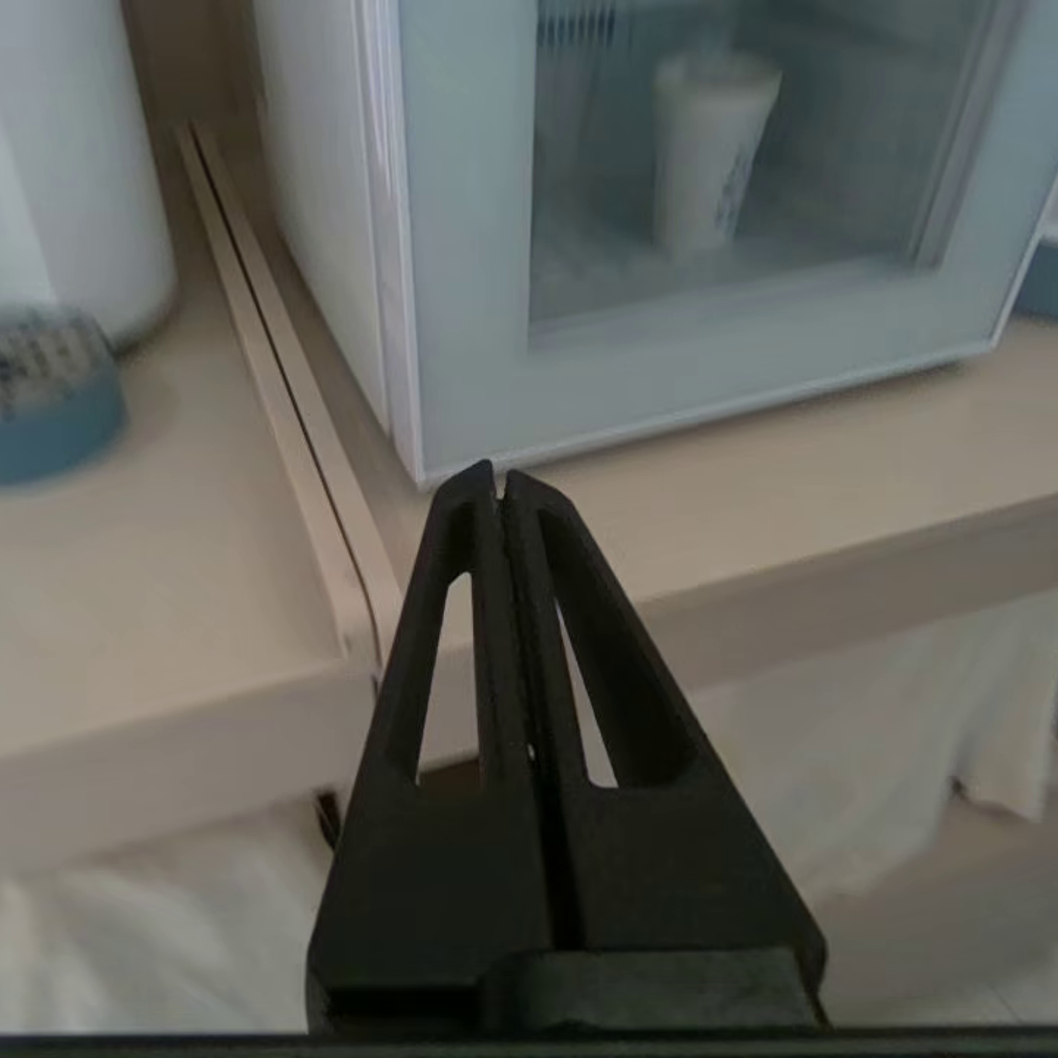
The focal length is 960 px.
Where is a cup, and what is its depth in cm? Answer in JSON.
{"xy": [707, 153], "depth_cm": 56.7}
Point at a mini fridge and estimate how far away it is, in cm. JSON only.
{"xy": [418, 219], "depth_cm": 41.6}
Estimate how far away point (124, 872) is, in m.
0.679
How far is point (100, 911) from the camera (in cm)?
68.1
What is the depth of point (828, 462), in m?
0.531
